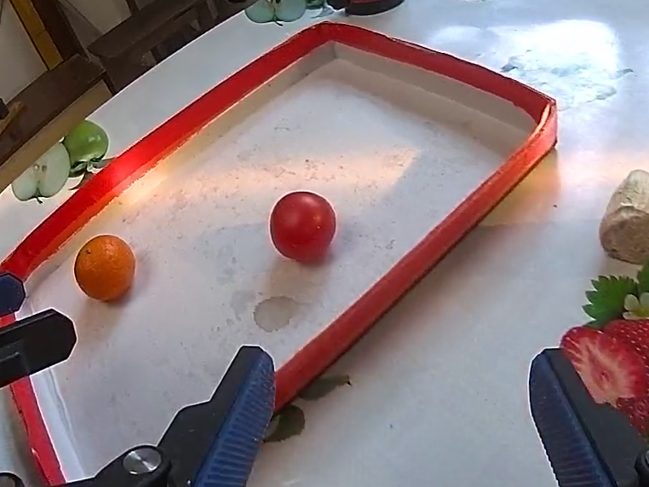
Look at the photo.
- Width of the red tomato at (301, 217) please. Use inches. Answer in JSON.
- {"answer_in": 1.3}
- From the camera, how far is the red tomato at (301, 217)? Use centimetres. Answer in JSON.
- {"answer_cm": 23.9}
